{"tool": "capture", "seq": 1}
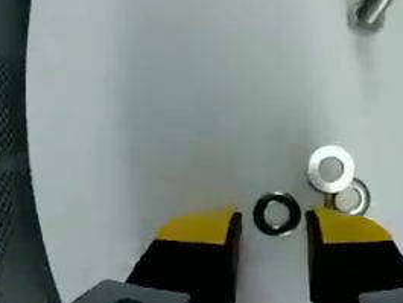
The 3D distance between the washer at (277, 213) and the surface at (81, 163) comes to 9.5 cm.
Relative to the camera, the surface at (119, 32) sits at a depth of 14.9 cm.
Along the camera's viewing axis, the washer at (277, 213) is 13.3 cm out.
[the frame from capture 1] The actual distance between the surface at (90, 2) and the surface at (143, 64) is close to 5.1 cm.
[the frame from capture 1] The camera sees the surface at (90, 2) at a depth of 15.3 cm.
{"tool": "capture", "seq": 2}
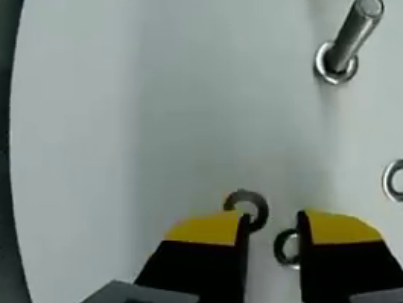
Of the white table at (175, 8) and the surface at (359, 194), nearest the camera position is the surface at (359, 194).
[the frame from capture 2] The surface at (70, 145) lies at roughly 16.0 cm from the camera.
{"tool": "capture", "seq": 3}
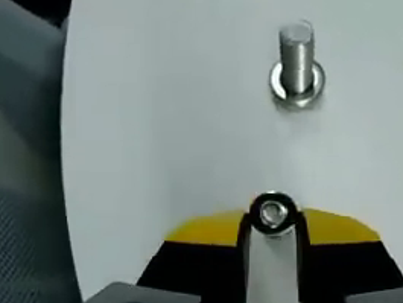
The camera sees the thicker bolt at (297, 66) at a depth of 17.0 cm.
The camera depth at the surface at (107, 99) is 25.5 cm.
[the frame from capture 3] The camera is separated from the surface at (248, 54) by 23.5 cm.
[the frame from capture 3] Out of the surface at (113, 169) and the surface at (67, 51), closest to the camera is the surface at (113, 169).
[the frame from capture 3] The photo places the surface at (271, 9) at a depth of 24.3 cm.
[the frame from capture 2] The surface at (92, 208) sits 15.7 cm from the camera.
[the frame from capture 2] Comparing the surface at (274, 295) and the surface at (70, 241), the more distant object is the surface at (70, 241).
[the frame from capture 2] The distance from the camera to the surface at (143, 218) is 15.1 cm.
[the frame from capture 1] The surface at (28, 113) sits 16.1 cm from the camera.
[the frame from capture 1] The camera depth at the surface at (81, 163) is 15.3 cm.
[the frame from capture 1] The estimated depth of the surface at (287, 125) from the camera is 13.2 cm.
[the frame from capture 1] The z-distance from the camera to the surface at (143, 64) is 14.6 cm.
